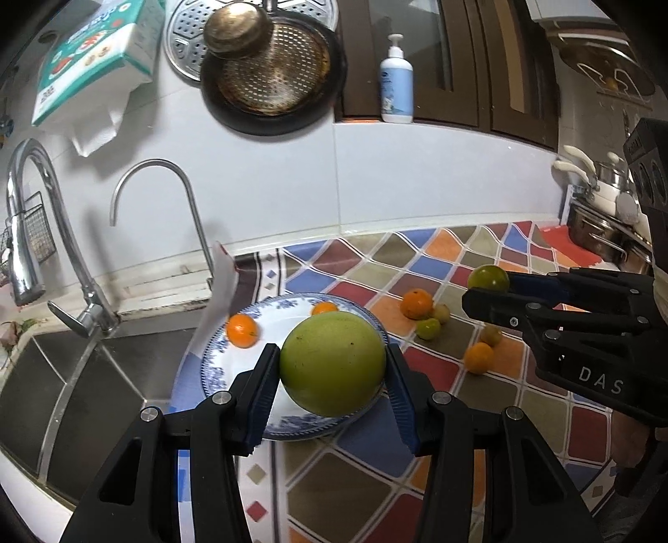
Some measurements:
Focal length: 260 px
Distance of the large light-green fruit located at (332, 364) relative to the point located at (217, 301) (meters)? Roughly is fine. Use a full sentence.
The direct distance between the point located at (217, 301) and the large light-green fruit located at (332, 364) works out to 0.30 m.
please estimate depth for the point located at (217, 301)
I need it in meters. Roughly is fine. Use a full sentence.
The camera is separated from the point located at (217, 301) by 0.34 m.
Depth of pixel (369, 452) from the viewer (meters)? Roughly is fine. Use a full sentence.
The camera is separated from pixel (369, 452) by 0.19 m.
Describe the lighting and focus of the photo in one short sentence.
The scene is evenly lit and mostly in sharp focus.
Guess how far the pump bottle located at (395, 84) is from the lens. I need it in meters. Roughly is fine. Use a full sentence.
The pump bottle located at (395, 84) has a depth from the camera of 0.35 m.
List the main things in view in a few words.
Fruits, plate, sink, faucets, hanging pan, pump bottle, pots, grippers
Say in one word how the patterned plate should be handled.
Carefully
